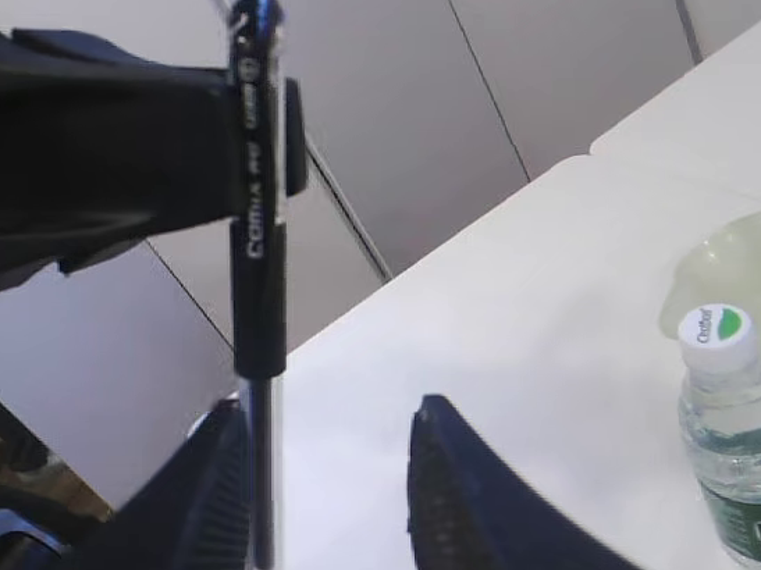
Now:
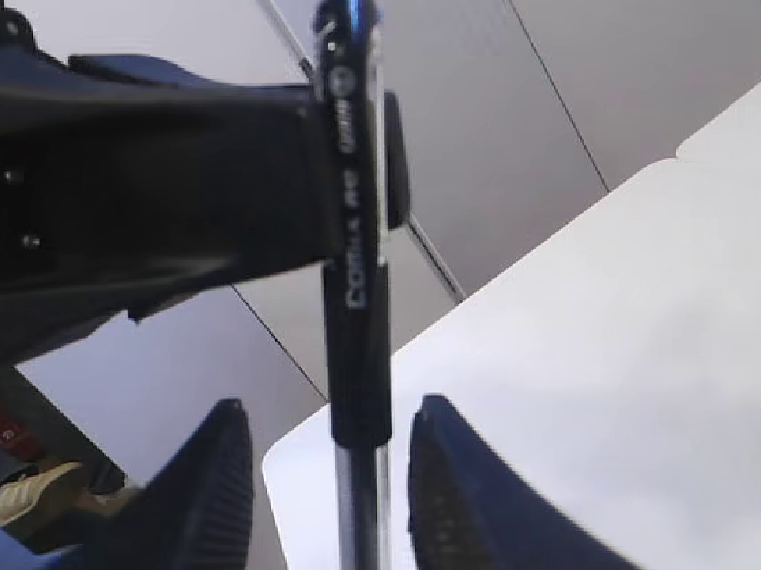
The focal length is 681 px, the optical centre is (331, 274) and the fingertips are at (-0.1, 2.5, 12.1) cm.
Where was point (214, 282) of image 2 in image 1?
[139, 234]
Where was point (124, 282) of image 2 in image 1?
[58, 232]
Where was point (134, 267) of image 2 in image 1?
[66, 219]
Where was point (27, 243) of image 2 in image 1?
out of view
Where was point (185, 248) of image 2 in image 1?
[112, 204]
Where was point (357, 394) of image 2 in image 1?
[256, 333]
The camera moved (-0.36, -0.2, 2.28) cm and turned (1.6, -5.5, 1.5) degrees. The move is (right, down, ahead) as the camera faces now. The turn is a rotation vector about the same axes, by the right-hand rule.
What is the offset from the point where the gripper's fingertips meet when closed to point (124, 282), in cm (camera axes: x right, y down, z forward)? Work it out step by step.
Same point in image 1: (58, 232)
Lens distortion: small, but the parallax is too slight for a reliable depth
Depth ≈ 11.1 cm
Right of the camera = (x - centre x) × depth / focal length = (124 - 331) × 11.1 / 681 = -3.4 cm
Down from the camera = (y - centre y) × depth / focal length = (282 - 274) × 11.1 / 681 = 0.1 cm
From the fingertips = (right, down, depth) - fingertips = (-3.4, 0.1, 11.1) - (-0.1, 2.5, 12.1) = (-3.3, -2.4, -1.0) cm
If I closed now, would that point be between the fingertips? no
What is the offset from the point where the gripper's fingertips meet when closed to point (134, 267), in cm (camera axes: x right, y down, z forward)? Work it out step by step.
Same point in image 1: (66, 219)
Lens distortion: too large to triangulate
Depth ≈ 11.1 cm
Right of the camera = (x - centre x) × depth / focal length = (134 - 331) × 11.1 / 681 = -3.2 cm
Down from the camera = (y - centre y) × depth / focal length = (267 - 274) × 11.1 / 681 = -0.1 cm
From the fingertips = (right, down, depth) - fingertips = (-3.2, -0.1, 11.1) - (-0.1, 2.5, 12.1) = (-3.1, -2.6, -1.0) cm
If I closed now, would that point be between the fingertips? no
